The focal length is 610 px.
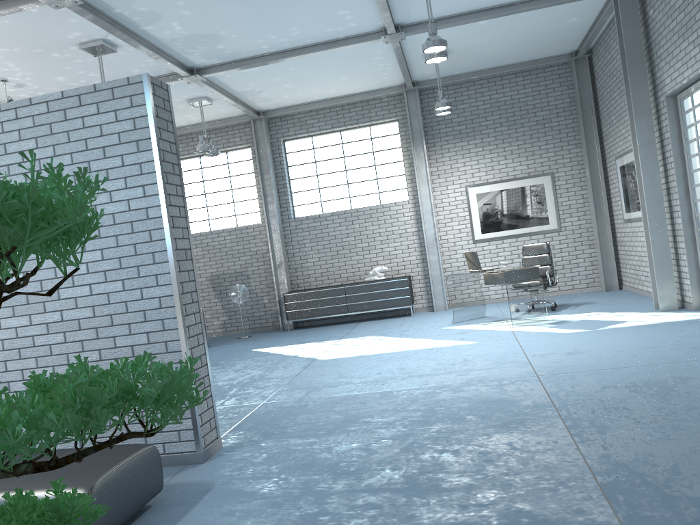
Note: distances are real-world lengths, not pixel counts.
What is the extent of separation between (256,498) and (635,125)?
6313 mm

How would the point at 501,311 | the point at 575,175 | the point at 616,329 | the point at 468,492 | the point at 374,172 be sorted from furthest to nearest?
1. the point at 374,172
2. the point at 575,175
3. the point at 501,311
4. the point at 616,329
5. the point at 468,492

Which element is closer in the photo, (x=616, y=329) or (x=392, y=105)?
(x=616, y=329)

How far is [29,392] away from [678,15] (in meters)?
7.33

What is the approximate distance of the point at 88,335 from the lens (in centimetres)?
397

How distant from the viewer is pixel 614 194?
9775 millimetres

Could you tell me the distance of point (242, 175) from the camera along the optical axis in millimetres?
11584

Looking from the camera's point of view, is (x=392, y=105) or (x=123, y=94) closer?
(x=123, y=94)

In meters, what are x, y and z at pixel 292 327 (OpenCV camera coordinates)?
(-1.05, 1.17, 11.00)

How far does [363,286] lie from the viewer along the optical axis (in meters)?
10.5

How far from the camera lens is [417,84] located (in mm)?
10524

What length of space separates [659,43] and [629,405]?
4.93m

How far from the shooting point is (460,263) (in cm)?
1071

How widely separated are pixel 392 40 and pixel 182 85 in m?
3.19

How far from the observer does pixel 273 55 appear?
26.5 feet

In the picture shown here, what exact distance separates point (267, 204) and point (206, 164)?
1641 millimetres

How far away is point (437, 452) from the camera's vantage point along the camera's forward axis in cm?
345

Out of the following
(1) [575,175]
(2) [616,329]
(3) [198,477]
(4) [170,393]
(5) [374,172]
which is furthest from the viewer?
(5) [374,172]

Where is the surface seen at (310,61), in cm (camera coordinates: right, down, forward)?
(-57, -287, 863)

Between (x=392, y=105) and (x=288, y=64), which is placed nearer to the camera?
(x=288, y=64)

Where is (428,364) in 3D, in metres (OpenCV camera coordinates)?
(0.78, 1.01, 6.01)

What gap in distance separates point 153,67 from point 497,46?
4997 millimetres

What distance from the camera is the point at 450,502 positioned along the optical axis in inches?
109
